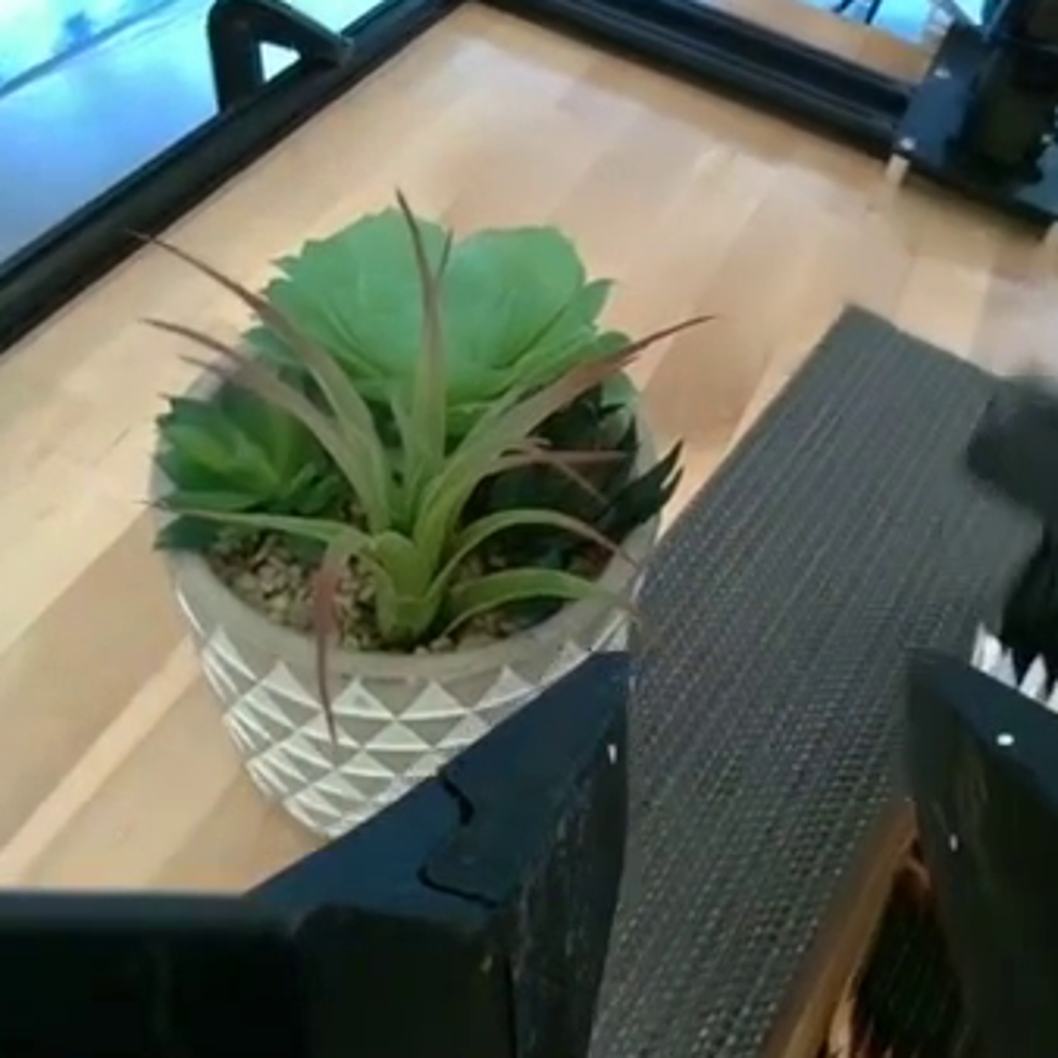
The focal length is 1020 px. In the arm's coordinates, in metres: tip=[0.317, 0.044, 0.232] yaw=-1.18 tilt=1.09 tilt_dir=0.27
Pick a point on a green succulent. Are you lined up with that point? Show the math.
Green succulent: pixel (408, 486)
Going straight down, the gripper lands: below the picture
Offset right in the picture ≈ -0.049 m
Offset up in the picture ≈ 0.108 m
Picture right, in the arm's axes = (cos(yaw), sin(yaw)) = (cos(-1.18), sin(-1.18)) = (0.381, -0.925)
Picture up, in the arm's axes = (-sin(yaw), cos(yaw)) = (0.925, 0.381)
Move = offset right × picture right + offset up × picture up = -0.049 × (0.381, -0.925) + 0.108 × (0.925, 0.381) = (0.081, 0.086) m
New position = tip + move = (0.317, 0.044) + (0.081, 0.086) = (0.398, 0.130) m
Distance to move = √(0.081² + 0.086²) = 0.118 m
Lined up (within 0.02 m)? 0.118 ≥ 0.02, so no
